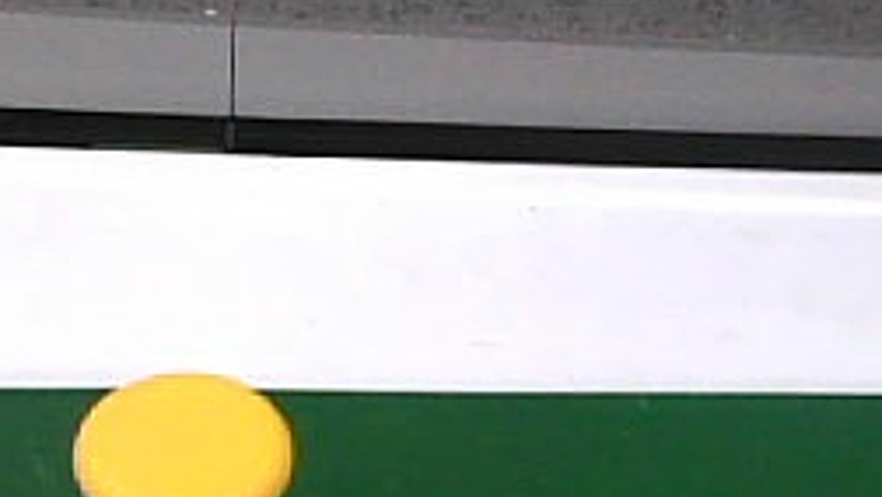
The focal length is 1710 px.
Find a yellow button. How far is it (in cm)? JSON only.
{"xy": [176, 453], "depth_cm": 30.3}
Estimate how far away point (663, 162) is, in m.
0.623
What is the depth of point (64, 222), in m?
0.552
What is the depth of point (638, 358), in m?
0.536
